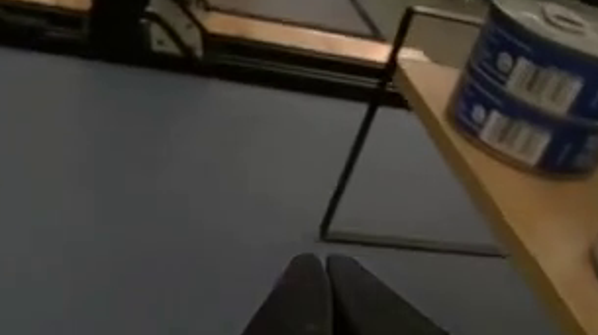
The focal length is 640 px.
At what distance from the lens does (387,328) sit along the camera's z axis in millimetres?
78

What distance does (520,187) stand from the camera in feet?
0.993

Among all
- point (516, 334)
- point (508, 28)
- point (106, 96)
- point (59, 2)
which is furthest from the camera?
point (59, 2)

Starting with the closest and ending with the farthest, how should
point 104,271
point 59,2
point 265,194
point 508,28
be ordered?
point 508,28 → point 104,271 → point 265,194 → point 59,2

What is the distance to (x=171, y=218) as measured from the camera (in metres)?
0.439

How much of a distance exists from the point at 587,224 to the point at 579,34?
8.9 centimetres

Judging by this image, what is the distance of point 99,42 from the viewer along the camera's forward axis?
1.941 feet

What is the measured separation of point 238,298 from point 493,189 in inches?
6.92

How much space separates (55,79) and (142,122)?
93 millimetres

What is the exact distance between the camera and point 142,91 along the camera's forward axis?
573 mm

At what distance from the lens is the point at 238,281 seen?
40.8 centimetres

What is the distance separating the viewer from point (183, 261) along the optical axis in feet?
1.336

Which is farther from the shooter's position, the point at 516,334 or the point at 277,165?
the point at 277,165

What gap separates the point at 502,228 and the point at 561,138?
0.190 feet

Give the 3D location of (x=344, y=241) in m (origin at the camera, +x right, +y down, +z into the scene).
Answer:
(0.032, 0.055, 0.474)

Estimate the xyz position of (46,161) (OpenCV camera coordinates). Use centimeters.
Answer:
(-18.4, -0.4, 45.1)

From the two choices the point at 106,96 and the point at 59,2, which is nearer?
the point at 106,96

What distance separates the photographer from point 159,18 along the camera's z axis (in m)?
0.594

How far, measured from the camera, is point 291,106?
24.71 inches

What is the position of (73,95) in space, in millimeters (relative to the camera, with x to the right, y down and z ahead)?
(-194, -62, 537)

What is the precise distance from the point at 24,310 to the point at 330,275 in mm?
295

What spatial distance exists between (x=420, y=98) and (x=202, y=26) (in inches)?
14.64
